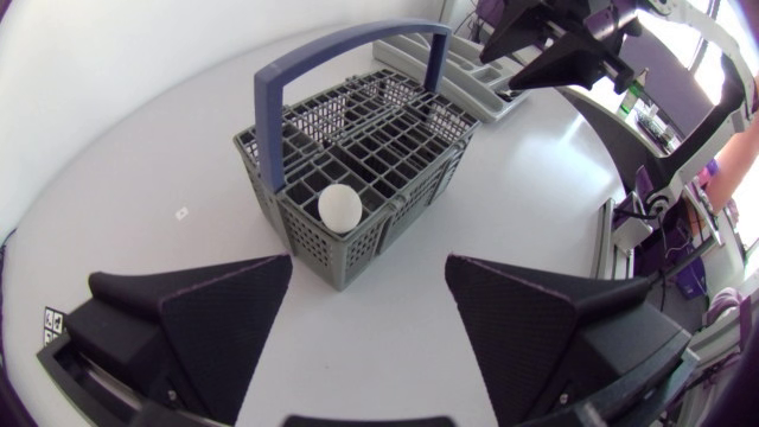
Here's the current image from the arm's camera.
<question>I'd like to know the width of the white round knob located at [340, 208].
(1) 5.9 centimetres
(2) 2.8 centimetres</question>
<answer>(2) 2.8 centimetres</answer>
<question>what is distance of the white round knob located at [340, 208] to the camera
(1) 16.9 centimetres
(2) 7.7 centimetres</question>
<answer>(1) 16.9 centimetres</answer>
